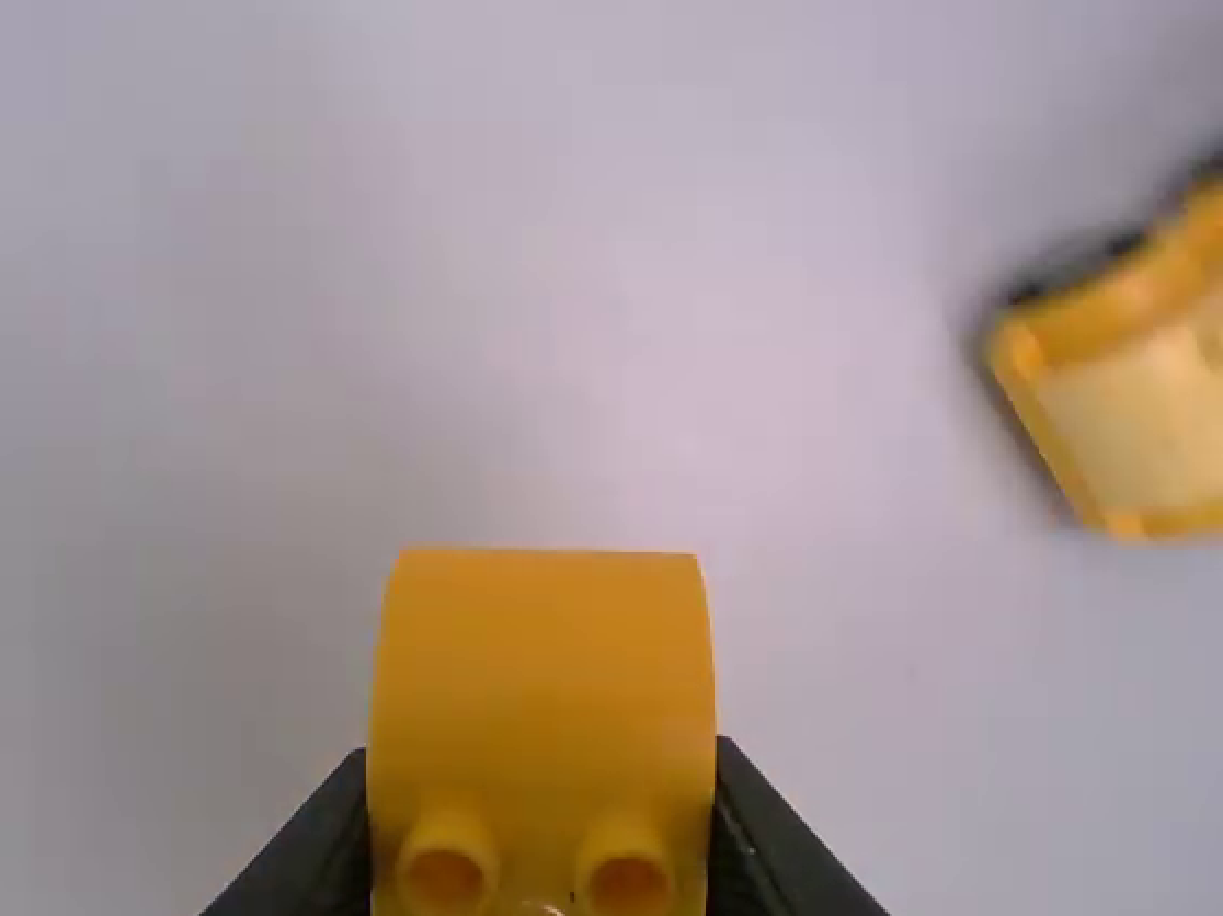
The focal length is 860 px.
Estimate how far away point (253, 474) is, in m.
0.188
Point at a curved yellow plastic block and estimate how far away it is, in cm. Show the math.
Location: (544, 750)
Edge pixels: (369, 773), (713, 773)
Size in pixels = 713 - 369 = 344 px
Physical size ≈ 3.2 cm
Depth = focal length * physical size / size in pixels = 860 * 3.2 / 344 = 8.0 cm
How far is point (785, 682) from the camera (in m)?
0.198
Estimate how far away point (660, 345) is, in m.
0.190
